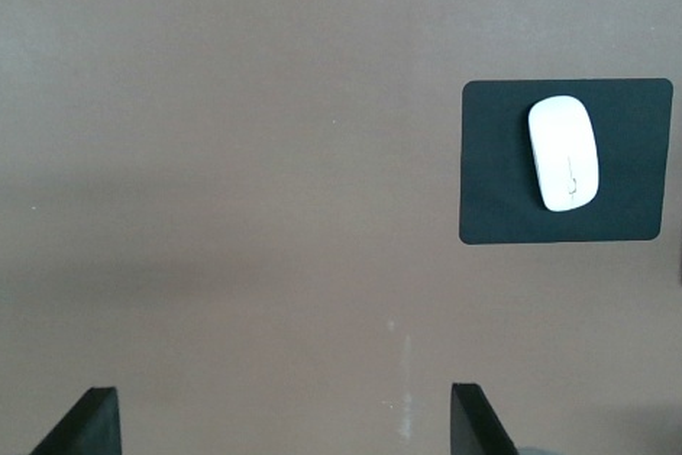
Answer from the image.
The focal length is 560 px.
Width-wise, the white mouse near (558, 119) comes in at six centimetres.
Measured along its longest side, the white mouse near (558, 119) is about eleven centimetres.
